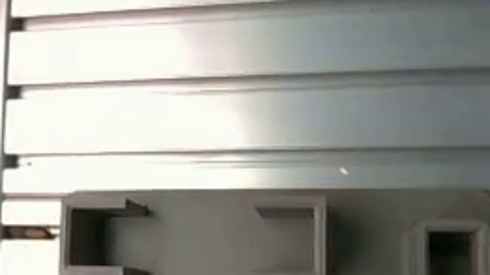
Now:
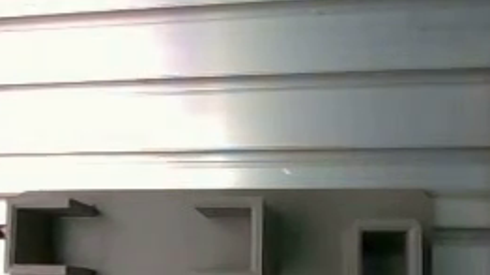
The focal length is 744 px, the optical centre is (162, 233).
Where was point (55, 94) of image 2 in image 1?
[104, 93]
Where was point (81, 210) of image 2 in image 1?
[134, 210]
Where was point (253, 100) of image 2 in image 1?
[306, 98]
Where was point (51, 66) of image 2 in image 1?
[100, 64]
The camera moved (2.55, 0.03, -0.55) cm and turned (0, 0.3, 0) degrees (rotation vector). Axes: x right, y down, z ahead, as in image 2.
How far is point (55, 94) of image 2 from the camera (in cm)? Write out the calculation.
In image 1: (104, 93)
Lens distortion: small
Corrected for the turn = (104, 93) rotated by (0, -0.3, 0) degrees = (100, 93)
Shift in x = 100 - 55 = 45 px
Pixels from centre = 100 - 162 = -62 px
Depth = (focal length * move right - pixels from centre * move ahead) / shift = (744 * 2.55 - (-62) * (-0.55)) / 45 = (1897.2 - 34.1) / 45 = 1863.1 / 45 = 41.4 cm
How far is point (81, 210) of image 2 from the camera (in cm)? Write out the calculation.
In image 1: (134, 210)
Lens distortion: small
Corrected for the turn = (134, 210) rotated by (0, -0.3, 0) degrees = (130, 210)
Shift in x = 130 - 81 = 49 px
Pixels from centre = 130 - 162 = -32 px
Depth = (focal length * move right - pixels from centre * move ahead) / shift = (744 * 2.55 - (-32) * (-0.55)) / 49 = (1897.2 - 17.6) / 49 = 1879.6 / 49 = 38.4 cm
